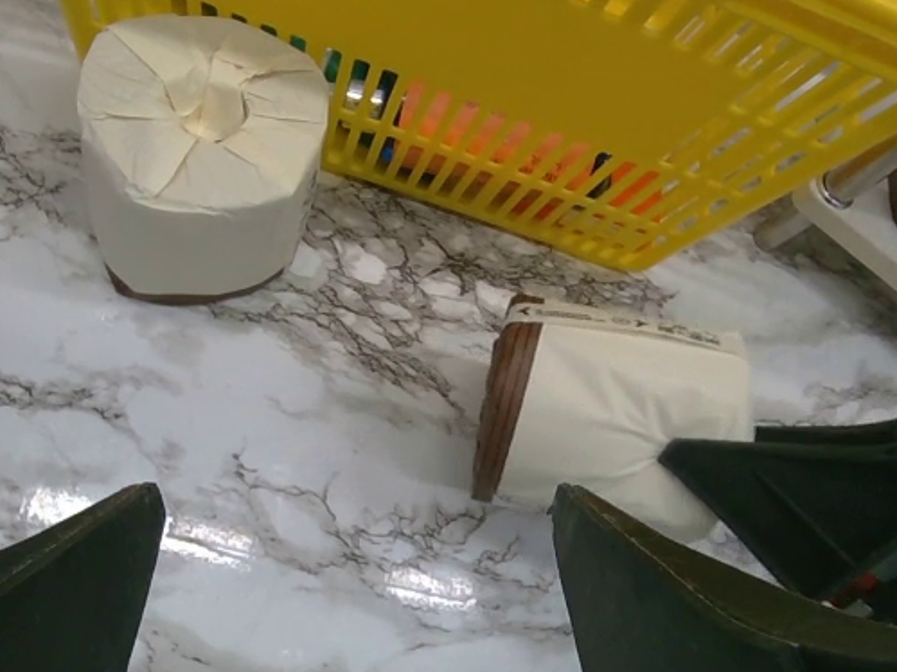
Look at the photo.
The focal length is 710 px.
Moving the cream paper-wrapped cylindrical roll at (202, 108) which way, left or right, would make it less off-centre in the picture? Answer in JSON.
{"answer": "right"}
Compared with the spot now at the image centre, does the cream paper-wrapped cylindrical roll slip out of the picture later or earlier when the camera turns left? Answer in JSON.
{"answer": "later"}
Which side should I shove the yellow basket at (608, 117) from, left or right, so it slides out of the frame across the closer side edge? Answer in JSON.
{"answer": "left"}
